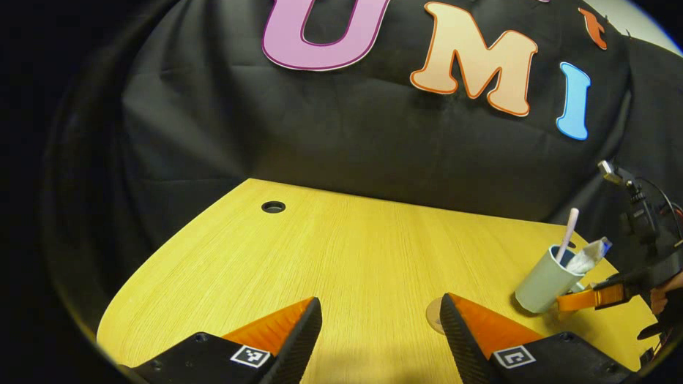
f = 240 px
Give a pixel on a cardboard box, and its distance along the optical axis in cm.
I can't find the cardboard box in this picture.
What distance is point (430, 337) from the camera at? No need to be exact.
22 cm
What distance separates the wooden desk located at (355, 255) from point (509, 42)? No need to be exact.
69 cm
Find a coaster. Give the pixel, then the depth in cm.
(434, 314), 25 cm
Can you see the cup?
Yes
